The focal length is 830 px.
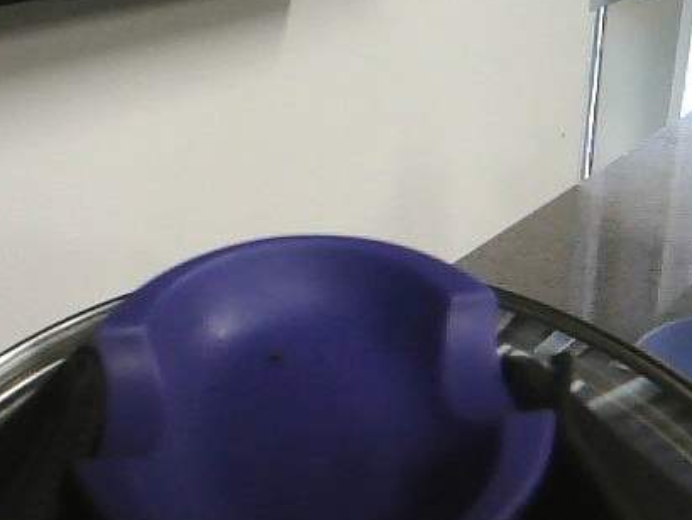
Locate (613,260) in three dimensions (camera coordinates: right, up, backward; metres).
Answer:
(0.227, 0.001, -0.728)

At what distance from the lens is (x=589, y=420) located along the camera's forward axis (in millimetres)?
97

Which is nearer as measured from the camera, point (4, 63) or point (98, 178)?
point (4, 63)

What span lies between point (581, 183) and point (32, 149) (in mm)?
610

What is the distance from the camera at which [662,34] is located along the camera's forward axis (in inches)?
60.94

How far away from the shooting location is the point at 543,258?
0.73 meters

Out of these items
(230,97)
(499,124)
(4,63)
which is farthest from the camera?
(499,124)

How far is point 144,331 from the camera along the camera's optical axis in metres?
0.12

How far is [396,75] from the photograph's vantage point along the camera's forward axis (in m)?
0.59

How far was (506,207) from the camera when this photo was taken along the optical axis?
77.1cm

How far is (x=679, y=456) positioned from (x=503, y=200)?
61.0cm

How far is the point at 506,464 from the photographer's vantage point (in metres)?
0.10

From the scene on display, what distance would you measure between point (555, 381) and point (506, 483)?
0.01 m

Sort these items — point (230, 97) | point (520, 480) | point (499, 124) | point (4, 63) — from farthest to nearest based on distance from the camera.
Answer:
point (499, 124) → point (230, 97) → point (4, 63) → point (520, 480)

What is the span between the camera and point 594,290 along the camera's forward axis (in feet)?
2.26

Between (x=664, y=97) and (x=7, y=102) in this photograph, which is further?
(x=664, y=97)

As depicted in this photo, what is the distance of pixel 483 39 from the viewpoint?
2.138 ft

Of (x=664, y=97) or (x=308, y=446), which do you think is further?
(x=664, y=97)

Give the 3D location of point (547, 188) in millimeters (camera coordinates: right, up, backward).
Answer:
(196, 70, -819)

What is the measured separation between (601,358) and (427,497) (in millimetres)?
85

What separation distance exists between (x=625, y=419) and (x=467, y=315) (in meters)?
0.07

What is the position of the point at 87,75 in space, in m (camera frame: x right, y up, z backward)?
(-0.129, 0.091, -0.404)

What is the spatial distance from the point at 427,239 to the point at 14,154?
1.227 feet
